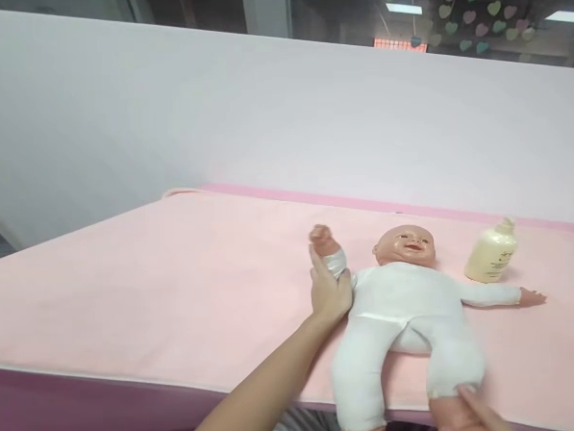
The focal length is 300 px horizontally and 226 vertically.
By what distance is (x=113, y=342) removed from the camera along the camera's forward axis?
17.48 inches

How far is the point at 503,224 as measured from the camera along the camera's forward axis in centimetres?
43.7

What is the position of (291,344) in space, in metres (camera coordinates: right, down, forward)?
(0.001, 0.200, 0.346)

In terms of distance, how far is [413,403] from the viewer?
10.87 inches

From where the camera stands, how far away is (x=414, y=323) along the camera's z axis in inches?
13.24

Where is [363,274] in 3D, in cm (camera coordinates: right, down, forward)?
(12.2, 12.6, 48.0)

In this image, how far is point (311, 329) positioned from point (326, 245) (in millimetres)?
162

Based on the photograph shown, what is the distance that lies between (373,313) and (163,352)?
27.3cm

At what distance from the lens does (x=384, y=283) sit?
1.433ft

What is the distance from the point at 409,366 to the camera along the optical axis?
321mm

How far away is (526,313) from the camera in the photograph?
1.243 feet

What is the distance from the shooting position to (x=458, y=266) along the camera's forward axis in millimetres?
548

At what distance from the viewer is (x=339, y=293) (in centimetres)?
41.9

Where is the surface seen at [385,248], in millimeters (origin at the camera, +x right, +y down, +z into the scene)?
(167, 72, 505)

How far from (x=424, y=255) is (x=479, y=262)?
125 millimetres
